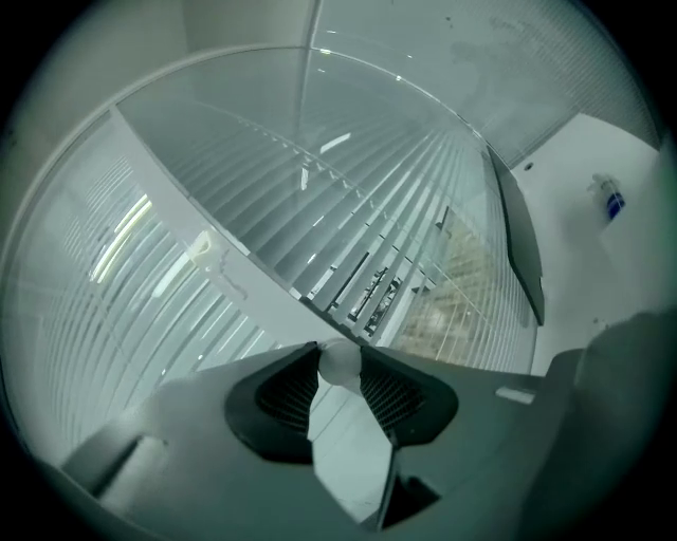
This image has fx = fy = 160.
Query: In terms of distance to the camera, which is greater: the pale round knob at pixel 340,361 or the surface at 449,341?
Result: The surface at 449,341.
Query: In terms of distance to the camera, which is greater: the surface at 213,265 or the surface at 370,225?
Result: The surface at 370,225.
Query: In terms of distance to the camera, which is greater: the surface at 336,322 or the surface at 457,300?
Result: The surface at 457,300.
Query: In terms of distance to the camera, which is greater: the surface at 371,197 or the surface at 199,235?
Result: The surface at 371,197.
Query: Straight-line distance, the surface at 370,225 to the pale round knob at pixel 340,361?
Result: 14.9 cm.
